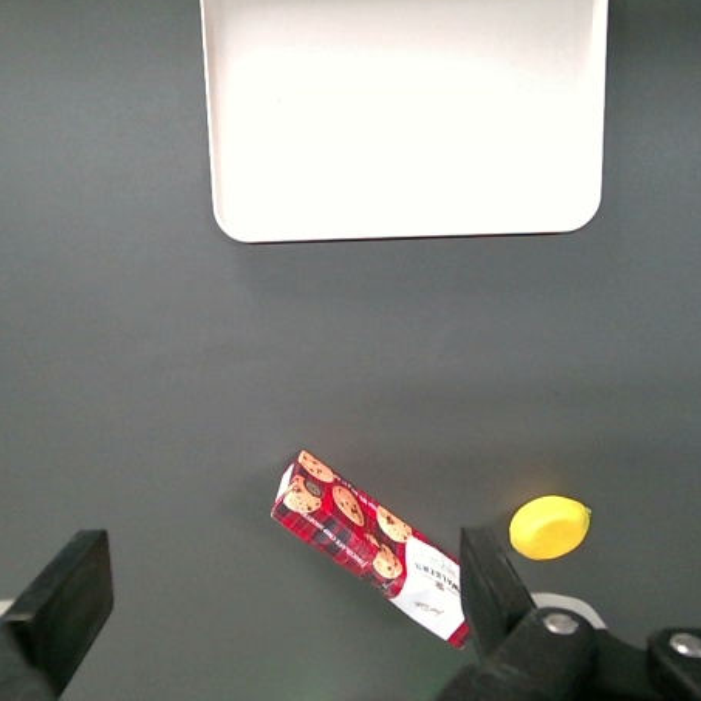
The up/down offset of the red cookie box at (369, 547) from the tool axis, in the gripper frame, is 21.6 cm down.
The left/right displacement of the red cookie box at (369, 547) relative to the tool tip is 5.7 cm right.
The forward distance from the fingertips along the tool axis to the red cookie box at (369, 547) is 38.4 cm.
